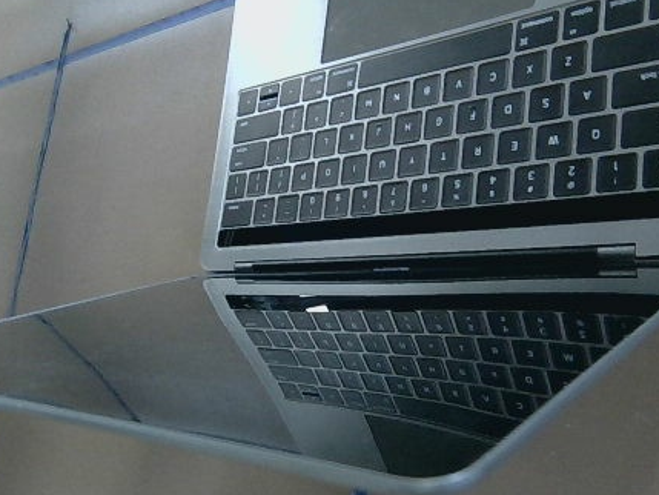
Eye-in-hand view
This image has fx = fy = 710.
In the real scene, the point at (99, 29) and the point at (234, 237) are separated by 0.302m, point to point.
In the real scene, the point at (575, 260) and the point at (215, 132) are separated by 0.281m, point to point.
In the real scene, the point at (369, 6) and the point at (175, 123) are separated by 0.182m, point to point.
